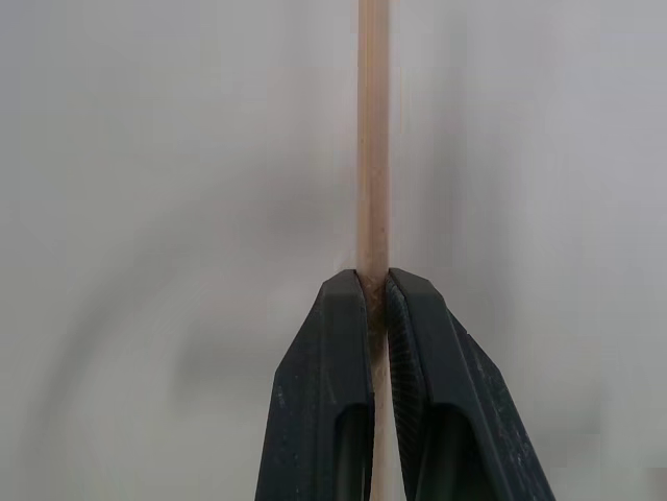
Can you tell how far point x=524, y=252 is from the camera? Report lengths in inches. approx. 5.5in
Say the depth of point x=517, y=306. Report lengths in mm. approx. 135mm
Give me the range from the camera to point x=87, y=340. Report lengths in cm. approx. 11.7cm
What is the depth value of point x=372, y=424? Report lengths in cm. approx. 6.2cm
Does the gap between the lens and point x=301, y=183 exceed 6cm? yes
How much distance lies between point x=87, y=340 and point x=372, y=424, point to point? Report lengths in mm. approx. 94mm
